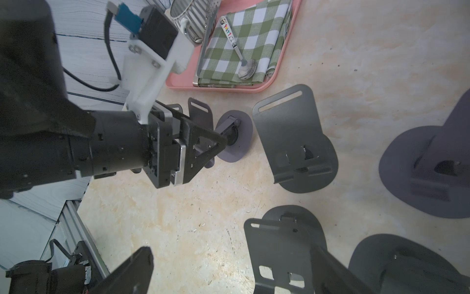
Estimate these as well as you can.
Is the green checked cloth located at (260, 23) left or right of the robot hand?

right

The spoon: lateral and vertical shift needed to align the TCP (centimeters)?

right: 2, up: 8

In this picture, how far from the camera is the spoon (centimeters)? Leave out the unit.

29

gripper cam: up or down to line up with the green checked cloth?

up

